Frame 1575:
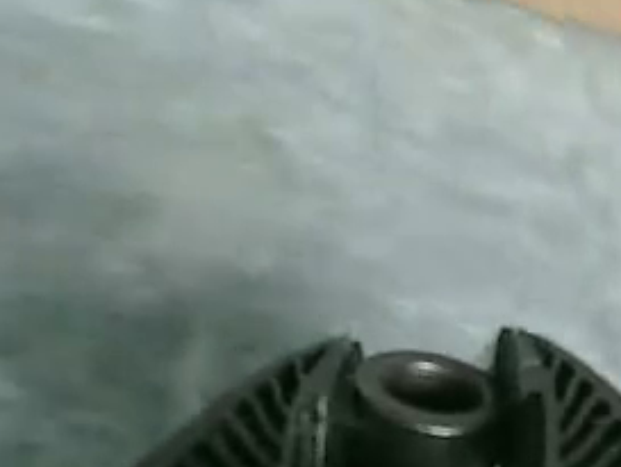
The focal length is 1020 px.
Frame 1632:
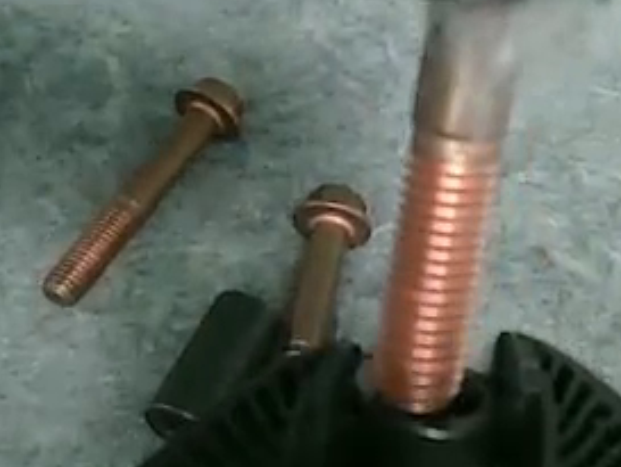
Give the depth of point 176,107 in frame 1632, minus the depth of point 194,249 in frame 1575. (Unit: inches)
2.9 inches.
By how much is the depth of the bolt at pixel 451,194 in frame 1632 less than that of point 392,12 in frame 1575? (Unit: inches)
5.6 inches.
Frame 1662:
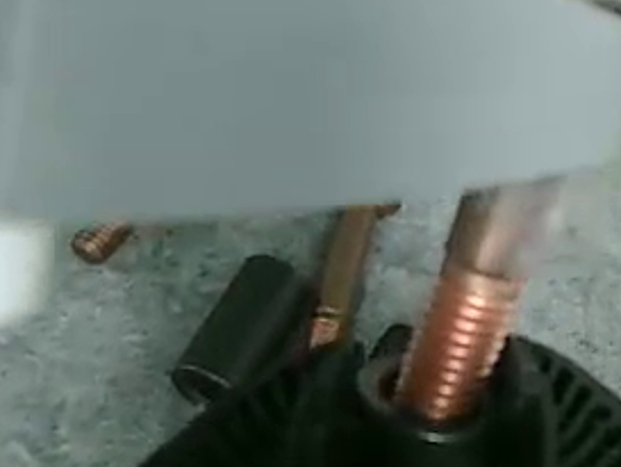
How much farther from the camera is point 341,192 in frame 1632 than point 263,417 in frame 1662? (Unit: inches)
6.4 inches.
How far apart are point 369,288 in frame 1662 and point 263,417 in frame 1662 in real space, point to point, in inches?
Approximately 5.9 inches.
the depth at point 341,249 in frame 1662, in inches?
Approximately 10.1 inches.
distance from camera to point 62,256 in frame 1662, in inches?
Approximately 10.3 inches.
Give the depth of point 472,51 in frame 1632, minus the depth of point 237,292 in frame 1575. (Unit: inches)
-4.6 inches.
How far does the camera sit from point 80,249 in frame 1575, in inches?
Approximately 8.8 inches.
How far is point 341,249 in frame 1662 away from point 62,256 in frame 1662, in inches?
Approximately 2.6 inches.
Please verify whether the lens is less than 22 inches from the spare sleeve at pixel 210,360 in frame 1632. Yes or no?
Yes.
